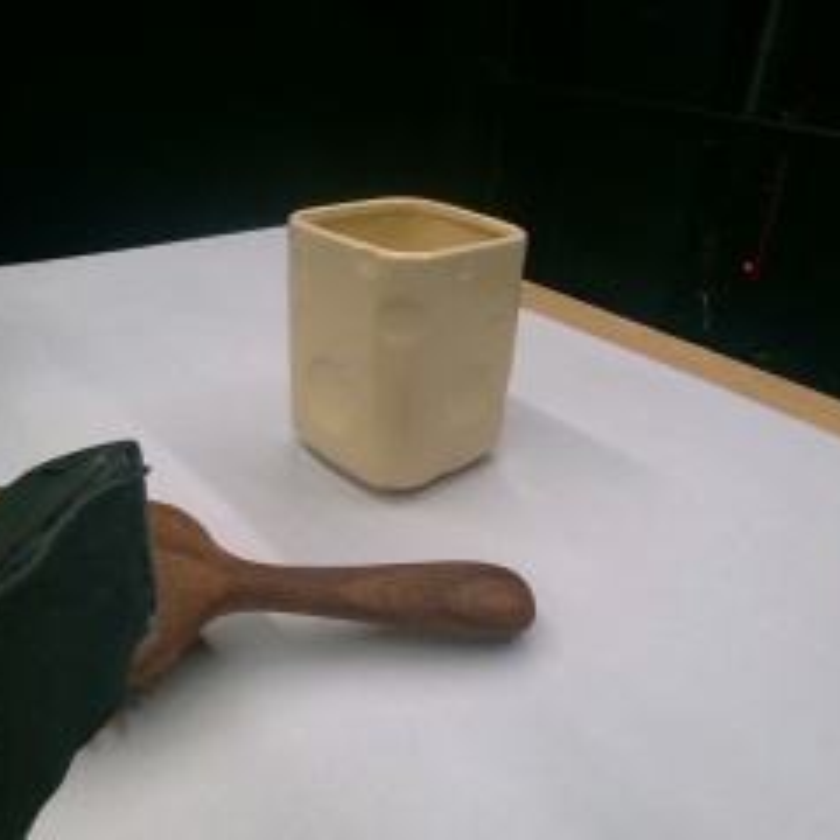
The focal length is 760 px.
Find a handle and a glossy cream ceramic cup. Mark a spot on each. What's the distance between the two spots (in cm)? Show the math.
Handle: pixel (456, 600), depth ≈ 24.1 cm
Glossy cream ceramic cup: pixel (404, 264), depth ≈ 27.7 cm
Gap in the image plane ≈ 11.6 cm
Depth gap = 27.7 − 24.1 = 3.6 cm
Distance = √(gap in the image plane² + depth gap²) = √(11.6² + 3.6²) = 12.1 cm
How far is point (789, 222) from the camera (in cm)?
177.2
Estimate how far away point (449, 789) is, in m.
0.206
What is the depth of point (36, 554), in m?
0.066
